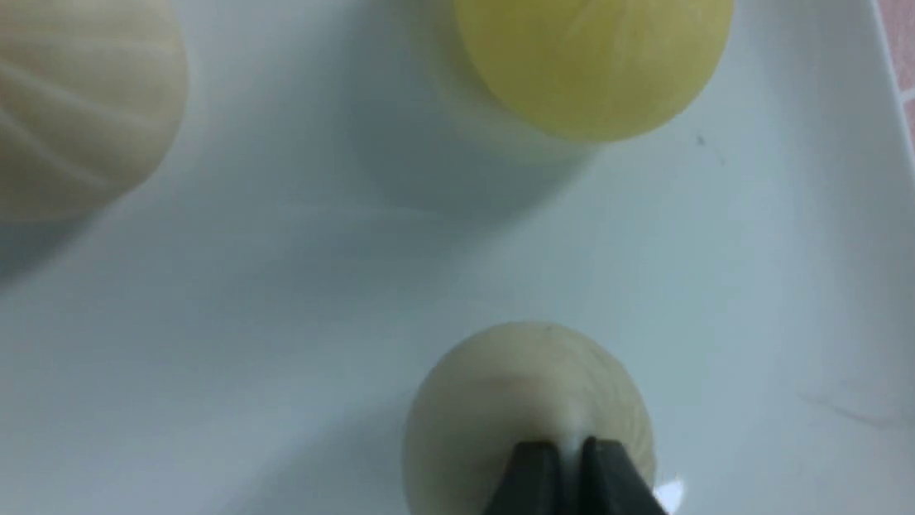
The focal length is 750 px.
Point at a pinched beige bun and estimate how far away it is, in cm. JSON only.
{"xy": [529, 384], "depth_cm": 12.3}
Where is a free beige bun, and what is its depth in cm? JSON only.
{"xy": [75, 103], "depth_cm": 10.4}
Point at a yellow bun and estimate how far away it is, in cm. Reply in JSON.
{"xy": [591, 61], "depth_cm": 13.4}
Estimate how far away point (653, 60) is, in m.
0.13
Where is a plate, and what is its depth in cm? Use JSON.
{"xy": [827, 343], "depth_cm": 19.5}
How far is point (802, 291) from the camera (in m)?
0.19
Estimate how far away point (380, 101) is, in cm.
15.4
